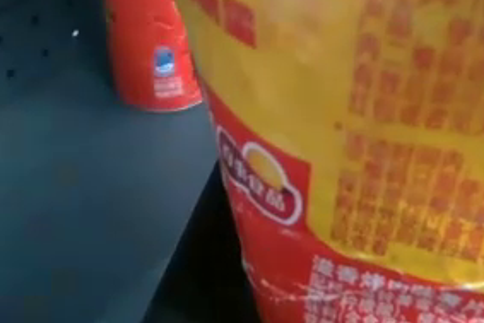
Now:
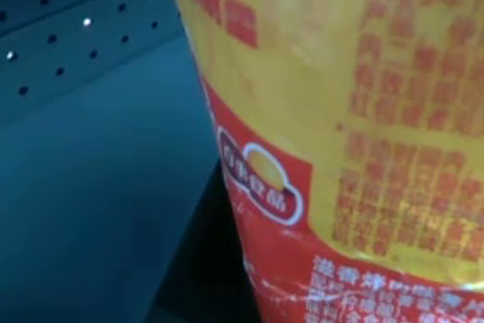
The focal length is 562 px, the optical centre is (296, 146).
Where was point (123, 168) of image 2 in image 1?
hidden
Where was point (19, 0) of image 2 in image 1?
out of view
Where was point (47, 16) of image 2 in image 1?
out of view
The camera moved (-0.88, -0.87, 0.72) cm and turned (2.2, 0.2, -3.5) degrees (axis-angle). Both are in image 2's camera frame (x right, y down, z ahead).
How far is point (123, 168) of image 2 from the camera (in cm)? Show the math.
In image 1: hidden, so can't triangulate
Depth by eye ≈ 39.6 cm
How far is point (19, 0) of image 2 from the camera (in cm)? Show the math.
In image 1: out of view, so can't triangulate
Depth by eye ≈ 29.3 cm
